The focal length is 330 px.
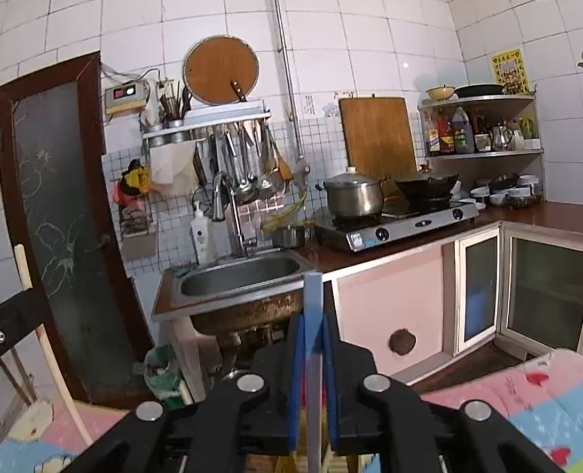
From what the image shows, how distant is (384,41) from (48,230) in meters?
2.137

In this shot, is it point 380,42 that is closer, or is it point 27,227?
point 27,227

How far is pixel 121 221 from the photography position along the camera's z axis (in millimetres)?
1346

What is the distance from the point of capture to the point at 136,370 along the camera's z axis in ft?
4.198

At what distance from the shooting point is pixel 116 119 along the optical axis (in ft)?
4.371

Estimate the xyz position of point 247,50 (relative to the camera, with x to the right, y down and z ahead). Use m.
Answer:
(-0.228, -0.925, 1.444)

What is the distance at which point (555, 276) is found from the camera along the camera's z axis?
1.095m

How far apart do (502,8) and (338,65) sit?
3.953 feet

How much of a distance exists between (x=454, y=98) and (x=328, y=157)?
2.766ft

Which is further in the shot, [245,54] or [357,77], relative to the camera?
[357,77]

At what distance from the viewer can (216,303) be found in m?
0.996

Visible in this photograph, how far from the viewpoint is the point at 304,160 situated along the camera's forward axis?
61.79 inches

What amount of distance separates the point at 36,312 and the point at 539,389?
1.860ft

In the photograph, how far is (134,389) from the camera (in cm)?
155.1

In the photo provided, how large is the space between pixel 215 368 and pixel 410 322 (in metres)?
0.980

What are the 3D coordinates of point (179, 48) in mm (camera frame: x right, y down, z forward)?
(-563, -920, 1361)

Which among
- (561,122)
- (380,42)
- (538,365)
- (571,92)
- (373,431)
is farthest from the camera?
(380,42)

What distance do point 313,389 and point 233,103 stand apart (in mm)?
1552

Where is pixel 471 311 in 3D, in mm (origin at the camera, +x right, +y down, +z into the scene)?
(863, 365, 1393)

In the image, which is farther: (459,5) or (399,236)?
(459,5)

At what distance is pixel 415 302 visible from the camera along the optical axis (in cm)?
133.5

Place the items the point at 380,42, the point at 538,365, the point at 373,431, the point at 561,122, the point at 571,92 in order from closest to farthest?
1. the point at 373,431
2. the point at 538,365
3. the point at 571,92
4. the point at 561,122
5. the point at 380,42

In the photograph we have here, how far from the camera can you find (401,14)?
1680 mm
